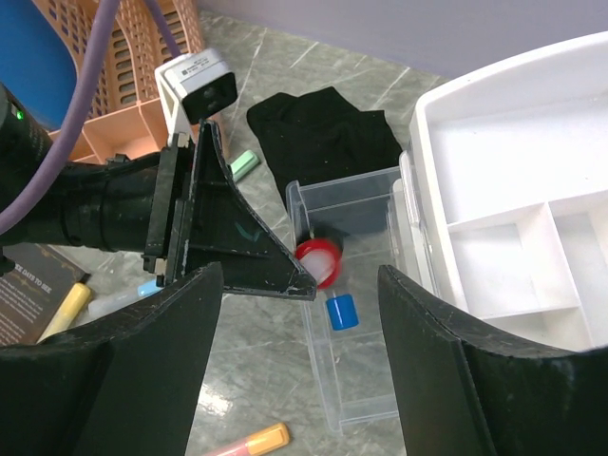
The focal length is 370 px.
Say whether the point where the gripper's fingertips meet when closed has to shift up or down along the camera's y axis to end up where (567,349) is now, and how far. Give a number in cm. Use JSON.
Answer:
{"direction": "down", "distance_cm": 5.1}

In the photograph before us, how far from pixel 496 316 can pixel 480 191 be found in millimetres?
91

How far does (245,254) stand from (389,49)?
0.453 meters

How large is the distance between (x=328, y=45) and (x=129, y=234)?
47.9 centimetres

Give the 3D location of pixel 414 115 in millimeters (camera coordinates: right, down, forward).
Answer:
(77, -83, 278)

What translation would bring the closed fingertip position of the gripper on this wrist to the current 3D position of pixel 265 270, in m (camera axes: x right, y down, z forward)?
(-0.022, 0.008, 0.075)

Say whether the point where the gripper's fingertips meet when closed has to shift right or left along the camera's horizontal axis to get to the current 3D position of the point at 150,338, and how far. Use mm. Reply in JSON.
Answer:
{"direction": "left", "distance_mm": 32}

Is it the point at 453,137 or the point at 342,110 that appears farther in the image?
the point at 342,110

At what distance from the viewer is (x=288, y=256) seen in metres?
0.229

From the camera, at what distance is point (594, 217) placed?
241mm

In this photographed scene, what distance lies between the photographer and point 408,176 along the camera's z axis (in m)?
0.350

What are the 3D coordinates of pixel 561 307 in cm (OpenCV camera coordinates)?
(14.2, 4.6, 20.9)

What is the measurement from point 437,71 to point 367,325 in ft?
1.233

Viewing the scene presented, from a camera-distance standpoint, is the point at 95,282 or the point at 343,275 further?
the point at 95,282

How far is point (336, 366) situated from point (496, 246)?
268mm

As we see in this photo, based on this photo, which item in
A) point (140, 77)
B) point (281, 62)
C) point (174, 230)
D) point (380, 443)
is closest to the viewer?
point (174, 230)

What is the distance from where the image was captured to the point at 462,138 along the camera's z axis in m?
0.281

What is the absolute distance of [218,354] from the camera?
18.28 inches

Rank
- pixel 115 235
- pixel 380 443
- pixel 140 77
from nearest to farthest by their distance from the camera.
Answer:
1. pixel 115 235
2. pixel 380 443
3. pixel 140 77

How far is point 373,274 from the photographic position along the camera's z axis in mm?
471

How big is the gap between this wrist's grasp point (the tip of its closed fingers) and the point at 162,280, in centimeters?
10.3

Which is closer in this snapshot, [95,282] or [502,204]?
[502,204]

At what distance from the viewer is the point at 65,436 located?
0.061 meters

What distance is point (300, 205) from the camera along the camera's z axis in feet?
1.282

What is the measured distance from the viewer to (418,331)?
9.2cm

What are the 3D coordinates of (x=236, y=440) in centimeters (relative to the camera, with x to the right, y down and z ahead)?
(-8.8, 25.0, 43.2)

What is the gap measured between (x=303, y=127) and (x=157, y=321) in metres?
0.458
